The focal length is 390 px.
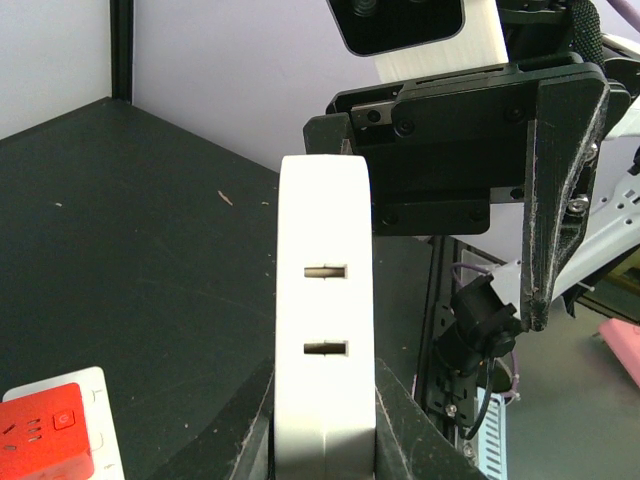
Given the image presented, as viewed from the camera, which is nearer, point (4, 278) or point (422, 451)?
point (422, 451)

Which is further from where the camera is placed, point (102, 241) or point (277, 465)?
point (102, 241)

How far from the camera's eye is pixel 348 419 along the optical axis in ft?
0.238

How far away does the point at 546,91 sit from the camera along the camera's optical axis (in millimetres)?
122

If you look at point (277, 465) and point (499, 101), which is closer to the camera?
point (277, 465)

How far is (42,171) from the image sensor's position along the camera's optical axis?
0.584 meters

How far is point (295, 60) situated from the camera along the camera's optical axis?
69.8cm

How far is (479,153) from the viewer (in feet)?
0.514

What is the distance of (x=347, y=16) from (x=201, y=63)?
2.323 feet

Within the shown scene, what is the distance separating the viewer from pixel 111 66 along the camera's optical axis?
780 millimetres

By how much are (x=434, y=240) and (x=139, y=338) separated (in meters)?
0.566

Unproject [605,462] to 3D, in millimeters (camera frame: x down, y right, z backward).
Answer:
(305, 394, -540)

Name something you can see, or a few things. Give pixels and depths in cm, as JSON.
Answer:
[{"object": "red plug", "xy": [40, 440], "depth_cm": 28.2}]

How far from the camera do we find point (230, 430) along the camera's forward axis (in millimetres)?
62

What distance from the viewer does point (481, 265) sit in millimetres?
783

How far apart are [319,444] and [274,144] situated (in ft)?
2.505

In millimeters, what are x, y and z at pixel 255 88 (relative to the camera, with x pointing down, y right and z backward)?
(-293, -125, -744)

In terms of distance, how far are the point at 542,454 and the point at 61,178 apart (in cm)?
78.5
